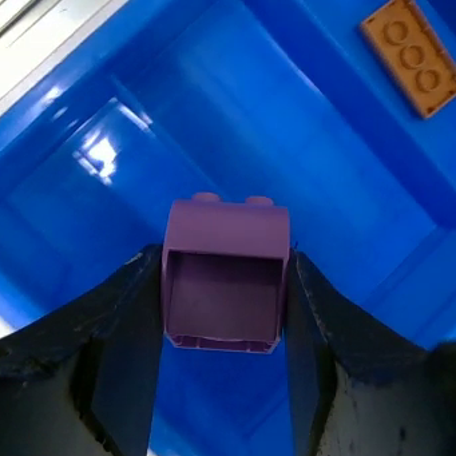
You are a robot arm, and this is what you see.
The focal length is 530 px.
> Report the depth value at the blue container. Answer in inches. A rough figure will do. Just the number.
11
> From the camera's point of view, is the purple lego or the brown brick farther away?
brown brick
